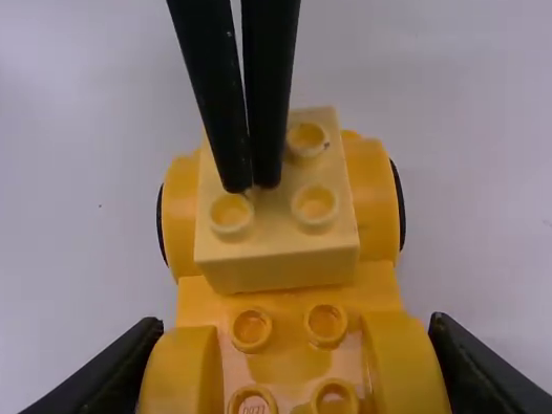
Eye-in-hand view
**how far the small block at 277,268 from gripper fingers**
Roughly 0.025 meters.

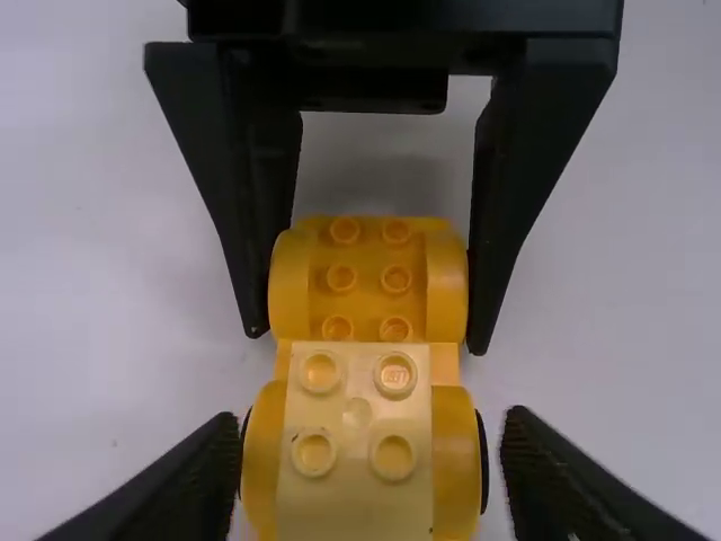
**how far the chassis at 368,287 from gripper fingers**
Roughly 0.045 meters.

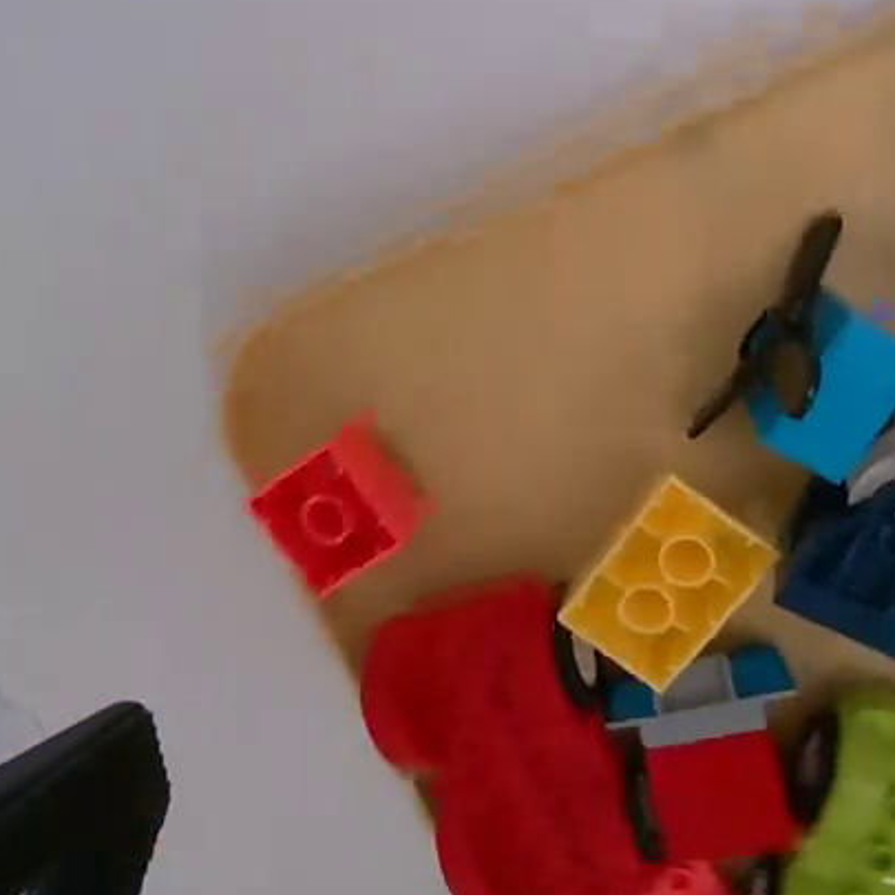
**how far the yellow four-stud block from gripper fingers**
Roughly 0.119 meters.

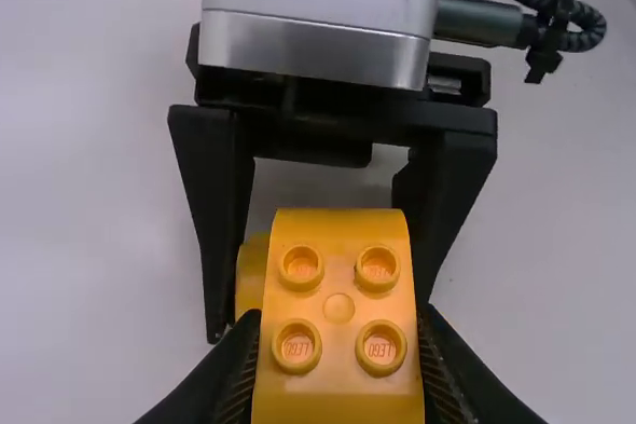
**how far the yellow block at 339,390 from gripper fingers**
Roughly 0.018 meters.

